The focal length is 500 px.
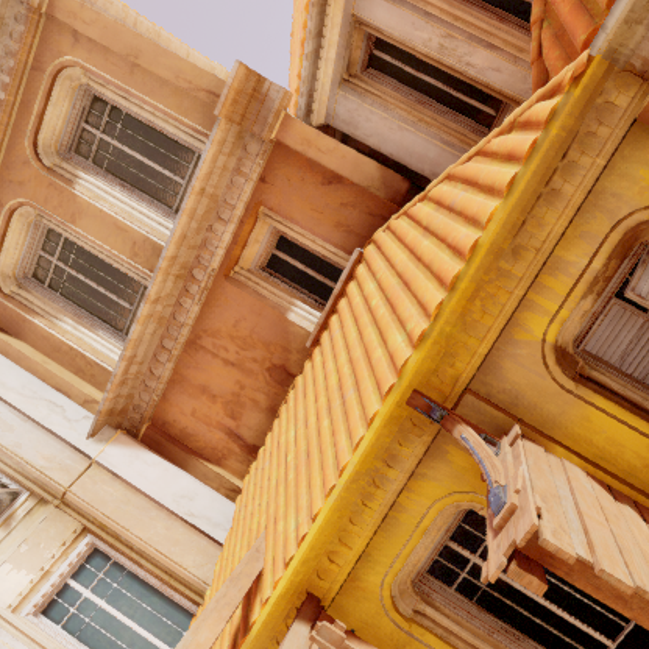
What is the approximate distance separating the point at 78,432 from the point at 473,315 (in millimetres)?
6518

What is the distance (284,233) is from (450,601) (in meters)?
5.13

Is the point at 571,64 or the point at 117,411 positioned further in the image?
the point at 117,411

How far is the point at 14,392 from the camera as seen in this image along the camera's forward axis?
8.20 metres

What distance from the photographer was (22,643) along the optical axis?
6665mm

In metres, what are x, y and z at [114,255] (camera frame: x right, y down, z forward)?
(-3.11, -1.05, 7.83)

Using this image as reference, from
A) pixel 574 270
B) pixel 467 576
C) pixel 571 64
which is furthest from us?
pixel 467 576

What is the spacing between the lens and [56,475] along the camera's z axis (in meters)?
7.71

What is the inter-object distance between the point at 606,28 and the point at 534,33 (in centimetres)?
94

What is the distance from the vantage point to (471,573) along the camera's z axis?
5.21 m

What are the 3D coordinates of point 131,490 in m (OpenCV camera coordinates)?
(-2.80, 2.46, 7.72)

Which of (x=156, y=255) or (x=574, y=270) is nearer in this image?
(x=574, y=270)

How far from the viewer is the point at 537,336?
418 centimetres

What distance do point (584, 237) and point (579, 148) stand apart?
2.34 ft

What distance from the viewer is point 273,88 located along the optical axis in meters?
6.52

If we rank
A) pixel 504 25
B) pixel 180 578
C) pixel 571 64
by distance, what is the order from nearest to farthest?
pixel 571 64, pixel 504 25, pixel 180 578

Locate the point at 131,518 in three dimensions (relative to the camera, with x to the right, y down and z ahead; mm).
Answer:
(-2725, 2800, 7510)

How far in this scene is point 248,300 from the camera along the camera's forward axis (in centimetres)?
741

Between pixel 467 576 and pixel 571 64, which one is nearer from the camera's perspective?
pixel 571 64

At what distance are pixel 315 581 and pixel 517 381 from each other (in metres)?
2.82

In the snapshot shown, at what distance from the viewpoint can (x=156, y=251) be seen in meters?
7.60

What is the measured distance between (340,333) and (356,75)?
483cm

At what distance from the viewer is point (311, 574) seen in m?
5.04
